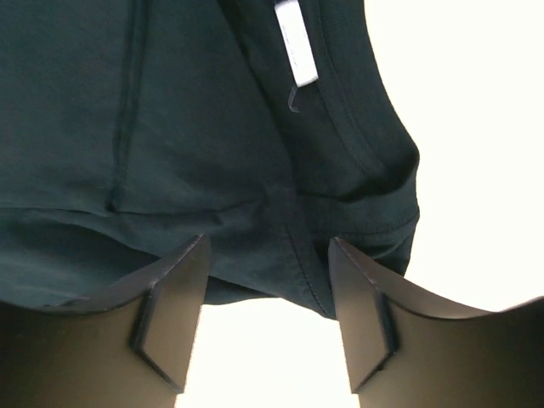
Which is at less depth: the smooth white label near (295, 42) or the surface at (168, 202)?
smooth white label near (295, 42)
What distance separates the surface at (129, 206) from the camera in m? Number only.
0.189
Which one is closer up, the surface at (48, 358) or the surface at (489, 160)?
surface at (48, 358)
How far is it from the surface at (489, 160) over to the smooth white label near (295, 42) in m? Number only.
0.111
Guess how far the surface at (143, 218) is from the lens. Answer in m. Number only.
0.190
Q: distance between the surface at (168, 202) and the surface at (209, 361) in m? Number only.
0.150
